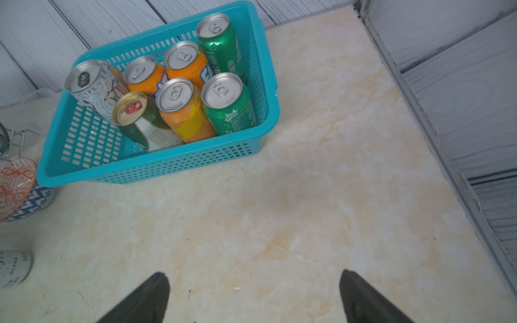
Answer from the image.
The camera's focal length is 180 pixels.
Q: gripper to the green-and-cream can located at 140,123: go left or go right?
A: Looks like left.
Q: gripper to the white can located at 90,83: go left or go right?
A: Looks like left.
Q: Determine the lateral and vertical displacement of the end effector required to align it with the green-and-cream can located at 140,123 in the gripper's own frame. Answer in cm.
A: The gripper should go 16 centimetres to the left and 3 centimetres up.
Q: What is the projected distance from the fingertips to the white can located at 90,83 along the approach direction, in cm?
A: It's 19 centimetres.
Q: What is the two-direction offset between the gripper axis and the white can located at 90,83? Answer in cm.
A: The alignment correction needed for the white can located at 90,83 in the end effector's frame is 22 centimetres to the left and 8 centimetres up.
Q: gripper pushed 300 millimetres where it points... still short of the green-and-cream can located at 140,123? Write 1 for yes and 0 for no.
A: 0
